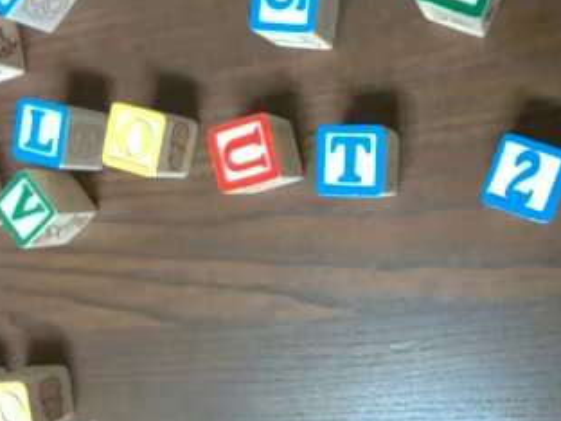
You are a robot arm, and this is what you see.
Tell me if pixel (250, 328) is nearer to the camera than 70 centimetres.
Yes

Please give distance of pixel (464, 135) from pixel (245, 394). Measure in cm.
Straight line: 17.3 centimetres.

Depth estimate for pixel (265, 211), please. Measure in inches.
Close to 11.8 inches.

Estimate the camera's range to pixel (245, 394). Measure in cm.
Estimated at 30.8 centimetres.

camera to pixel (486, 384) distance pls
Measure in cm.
Estimated at 25.9 centimetres.

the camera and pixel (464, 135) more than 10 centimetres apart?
Yes

